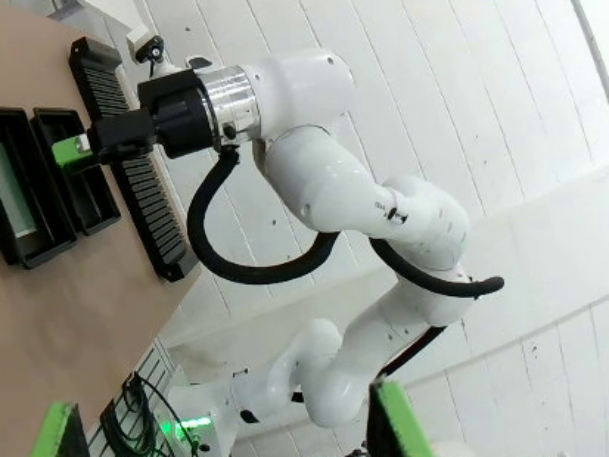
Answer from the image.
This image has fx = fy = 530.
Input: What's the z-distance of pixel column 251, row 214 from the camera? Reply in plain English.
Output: The camera sees pixel column 251, row 214 at a depth of 218.2 centimetres.
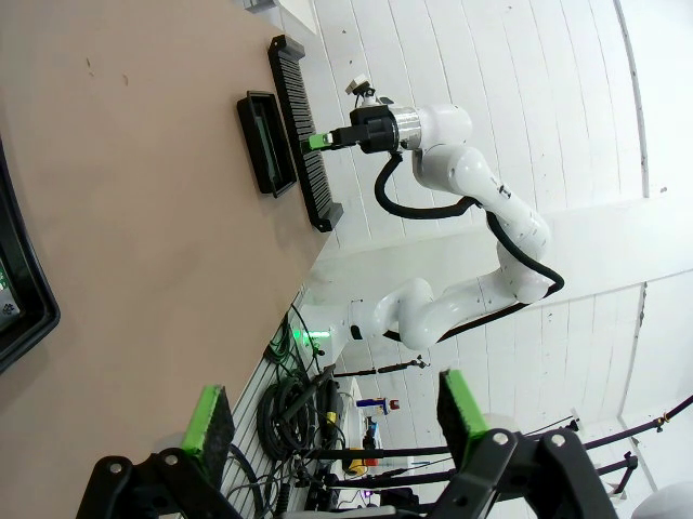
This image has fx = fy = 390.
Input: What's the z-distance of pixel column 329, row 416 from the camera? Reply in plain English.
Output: The camera sees pixel column 329, row 416 at a depth of 115.4 centimetres.
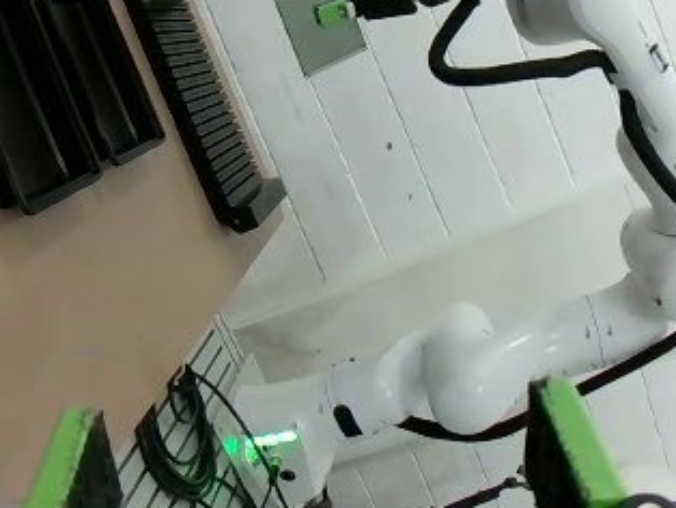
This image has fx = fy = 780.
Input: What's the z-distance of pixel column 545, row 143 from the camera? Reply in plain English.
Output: The camera sees pixel column 545, row 143 at a depth of 209.8 centimetres.
